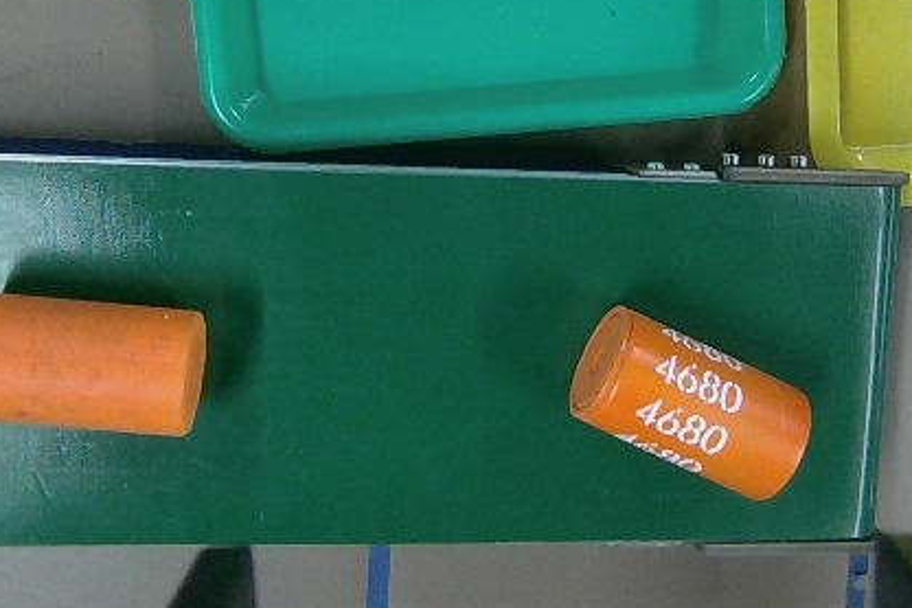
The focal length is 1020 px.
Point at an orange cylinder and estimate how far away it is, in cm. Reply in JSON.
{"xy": [656, 387], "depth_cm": 38.4}
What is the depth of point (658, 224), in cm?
40.8
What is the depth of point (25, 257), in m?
0.385
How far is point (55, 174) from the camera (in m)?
0.382
